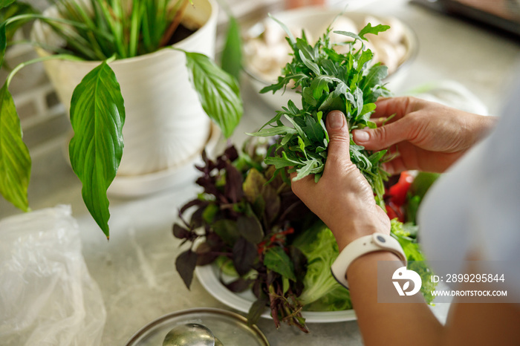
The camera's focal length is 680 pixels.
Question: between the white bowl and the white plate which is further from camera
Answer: The white bowl.

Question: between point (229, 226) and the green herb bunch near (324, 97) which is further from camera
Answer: Point (229, 226).

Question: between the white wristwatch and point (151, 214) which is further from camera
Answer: Point (151, 214).

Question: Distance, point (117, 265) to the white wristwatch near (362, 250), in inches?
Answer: 13.4 inches.

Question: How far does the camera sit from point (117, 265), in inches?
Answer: 31.0 inches.

